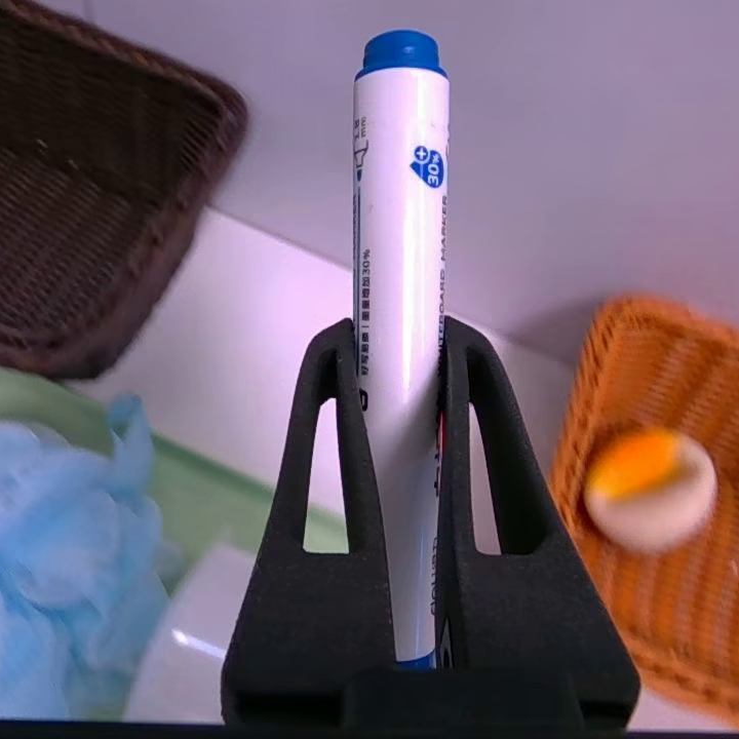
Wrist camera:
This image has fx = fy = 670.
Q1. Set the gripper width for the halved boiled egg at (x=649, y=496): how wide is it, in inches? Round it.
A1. Approx. 3in.

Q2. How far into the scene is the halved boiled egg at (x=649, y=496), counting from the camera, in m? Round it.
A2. Approx. 0.35m.

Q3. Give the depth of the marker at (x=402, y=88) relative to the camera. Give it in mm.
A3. Approx. 119mm.

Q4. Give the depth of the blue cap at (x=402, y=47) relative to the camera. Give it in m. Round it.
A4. Approx. 0.12m.

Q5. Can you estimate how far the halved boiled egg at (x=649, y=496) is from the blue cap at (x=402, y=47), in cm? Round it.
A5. Approx. 31cm.

